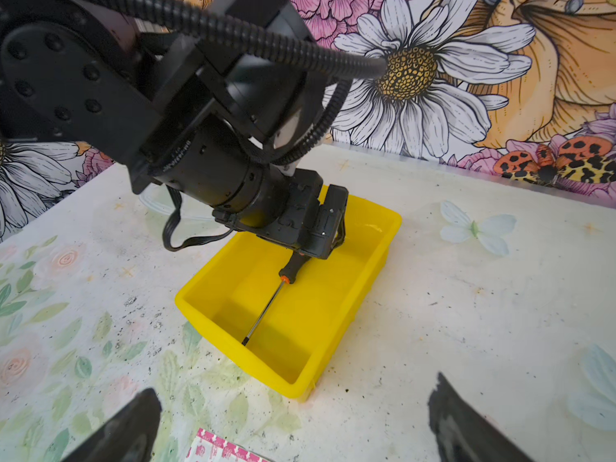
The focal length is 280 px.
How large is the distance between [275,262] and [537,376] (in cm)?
32.7

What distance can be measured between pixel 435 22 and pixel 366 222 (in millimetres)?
296

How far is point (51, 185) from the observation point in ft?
2.009

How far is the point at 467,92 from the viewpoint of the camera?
1.497 feet

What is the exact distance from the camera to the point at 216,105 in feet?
0.477

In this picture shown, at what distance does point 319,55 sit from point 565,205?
19.36 inches

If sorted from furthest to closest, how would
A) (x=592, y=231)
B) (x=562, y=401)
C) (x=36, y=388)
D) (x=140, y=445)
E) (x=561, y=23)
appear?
(x=592, y=231)
(x=561, y=23)
(x=36, y=388)
(x=562, y=401)
(x=140, y=445)

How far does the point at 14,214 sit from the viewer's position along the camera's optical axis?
571mm

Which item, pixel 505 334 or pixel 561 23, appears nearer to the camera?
pixel 505 334

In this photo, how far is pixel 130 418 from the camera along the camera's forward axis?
7.3 centimetres

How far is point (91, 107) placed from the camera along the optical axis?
0.116 metres

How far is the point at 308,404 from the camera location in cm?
29.1

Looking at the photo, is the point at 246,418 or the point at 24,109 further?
the point at 246,418

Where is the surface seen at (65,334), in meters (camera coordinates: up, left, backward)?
(-0.139, 0.351, -0.373)

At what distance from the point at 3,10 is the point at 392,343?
0.365 meters

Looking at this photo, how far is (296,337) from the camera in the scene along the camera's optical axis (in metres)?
0.335

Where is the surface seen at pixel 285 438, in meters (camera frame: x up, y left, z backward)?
(-0.200, 0.024, -0.273)

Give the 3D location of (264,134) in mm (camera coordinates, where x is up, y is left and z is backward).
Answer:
(52, 26, -161)

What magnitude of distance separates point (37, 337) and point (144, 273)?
0.163 meters

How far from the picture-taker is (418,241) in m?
0.415

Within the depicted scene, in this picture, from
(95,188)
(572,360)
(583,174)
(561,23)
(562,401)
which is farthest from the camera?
(95,188)

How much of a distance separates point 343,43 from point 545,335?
0.502 meters

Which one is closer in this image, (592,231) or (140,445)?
(140,445)
